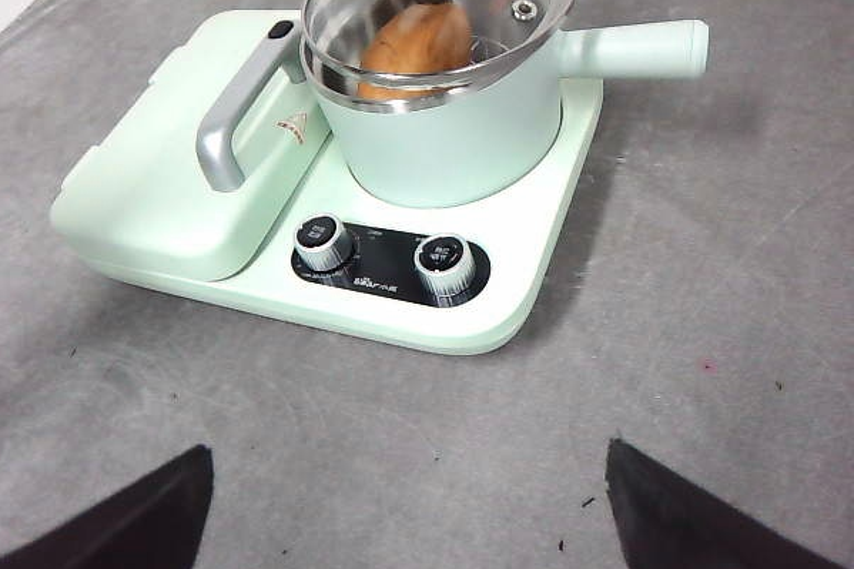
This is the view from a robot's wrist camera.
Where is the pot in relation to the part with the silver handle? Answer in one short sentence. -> The pot sits on the same base, to the right of the part with the silver handle.
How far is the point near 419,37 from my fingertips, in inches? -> approximately 12.4 inches
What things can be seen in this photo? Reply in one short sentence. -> A pale green two-part cooking appliance, a pot with a glass lid and something brown showing through it, and two dark gripper fingers are on view over a grey surface.
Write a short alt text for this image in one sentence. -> A mint-coloured countertop cooker with two control knobs, seen from above by a gripper camera.
